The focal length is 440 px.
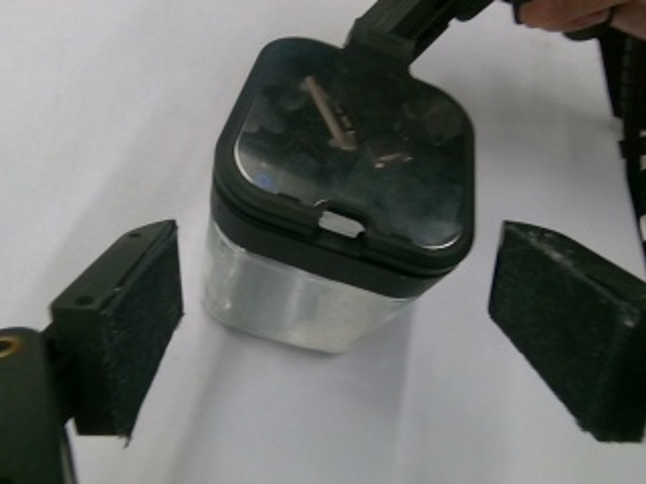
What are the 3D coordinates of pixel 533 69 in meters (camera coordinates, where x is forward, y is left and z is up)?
(0.337, -0.157, 0.129)

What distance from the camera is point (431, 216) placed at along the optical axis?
121 millimetres

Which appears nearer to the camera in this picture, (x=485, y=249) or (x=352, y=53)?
(x=352, y=53)

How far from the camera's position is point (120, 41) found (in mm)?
238

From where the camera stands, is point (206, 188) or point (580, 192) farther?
point (580, 192)

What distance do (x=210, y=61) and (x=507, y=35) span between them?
0.784 ft

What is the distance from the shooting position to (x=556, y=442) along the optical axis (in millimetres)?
197

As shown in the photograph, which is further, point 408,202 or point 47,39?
point 47,39

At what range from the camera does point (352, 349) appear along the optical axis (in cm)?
18.9

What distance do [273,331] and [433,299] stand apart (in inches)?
3.40

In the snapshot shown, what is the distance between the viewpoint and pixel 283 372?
0.574 feet

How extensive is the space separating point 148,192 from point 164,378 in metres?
0.09

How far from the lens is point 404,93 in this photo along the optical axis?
5.55 inches

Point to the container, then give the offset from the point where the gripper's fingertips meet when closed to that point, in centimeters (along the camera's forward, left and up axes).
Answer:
[346, 190], offset (0.4, -0.4, 1.6)

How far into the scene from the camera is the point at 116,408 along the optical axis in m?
0.07

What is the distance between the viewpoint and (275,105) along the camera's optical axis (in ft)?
0.41

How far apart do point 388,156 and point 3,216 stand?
158 millimetres

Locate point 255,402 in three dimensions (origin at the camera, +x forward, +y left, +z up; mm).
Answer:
(166, 26, -61)
